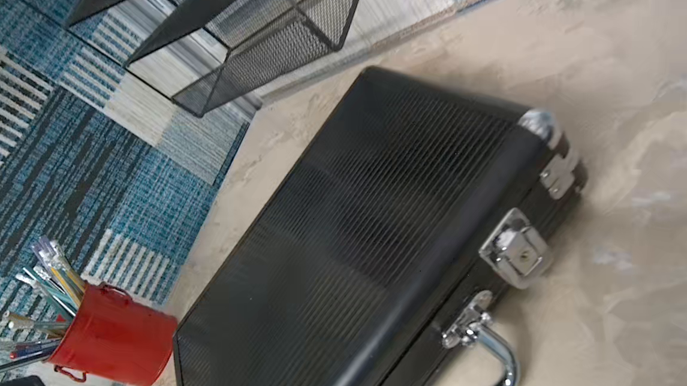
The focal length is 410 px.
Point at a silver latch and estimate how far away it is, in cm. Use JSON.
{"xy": [517, 252], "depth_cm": 20.5}
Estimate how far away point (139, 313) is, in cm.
51.0
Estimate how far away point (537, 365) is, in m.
0.215
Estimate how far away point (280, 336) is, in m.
0.265
